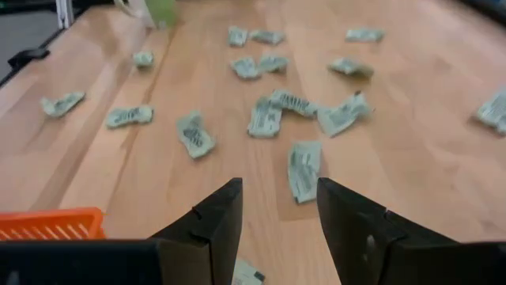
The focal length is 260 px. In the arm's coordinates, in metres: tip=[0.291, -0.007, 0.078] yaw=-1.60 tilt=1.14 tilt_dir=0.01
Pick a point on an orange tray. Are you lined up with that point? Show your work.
Orange tray: pixel (48, 223)
Where the gripper would land if lowered straight down: (283, 264)
Gap right in the image ≈ -0.136 m
Gap up in the image ≈ 0.009 m
Image right, in the arm's axes = (cos(yaw), sin(yaw)) = (cos(-1.60), sin(-1.60)) = (-0.029, -1.000)
Image up, in the arm's axes = (-sin(yaw), cos(yaw)) = (1.000, -0.029)
Move = gap right * image right + gap up * image up = -0.136 * (-0.029, -1.000) + 0.009 * (1.000, -0.029) = (0.013, 0.136) m
Target = tip + move = (0.291, -0.007) + (0.013, 0.136) = (0.304, 0.129) m
Distance to move = sqrt(0.013^2 + 0.136^2) = 0.137 m
Lined up (within 0.02 m)? 0.137 >= 0.02, so no
